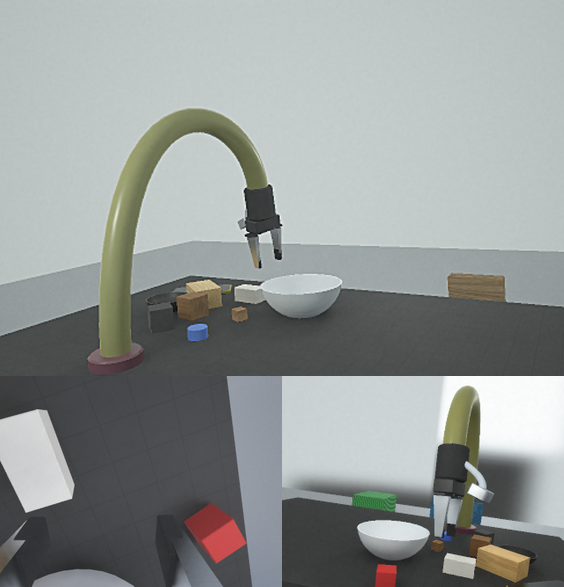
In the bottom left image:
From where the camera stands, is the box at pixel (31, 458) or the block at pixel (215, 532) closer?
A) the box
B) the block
A

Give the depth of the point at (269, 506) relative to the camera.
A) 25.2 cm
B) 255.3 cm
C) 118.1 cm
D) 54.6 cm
C

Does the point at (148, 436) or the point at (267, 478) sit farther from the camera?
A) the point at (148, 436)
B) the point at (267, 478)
B

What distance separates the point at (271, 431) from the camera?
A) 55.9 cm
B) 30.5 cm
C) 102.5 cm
C

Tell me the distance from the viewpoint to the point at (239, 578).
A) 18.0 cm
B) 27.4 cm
B

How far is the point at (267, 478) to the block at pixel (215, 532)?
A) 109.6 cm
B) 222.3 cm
A

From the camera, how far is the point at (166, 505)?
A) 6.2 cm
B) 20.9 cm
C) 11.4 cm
B

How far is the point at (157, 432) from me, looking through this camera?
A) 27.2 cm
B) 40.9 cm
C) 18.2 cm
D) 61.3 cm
C

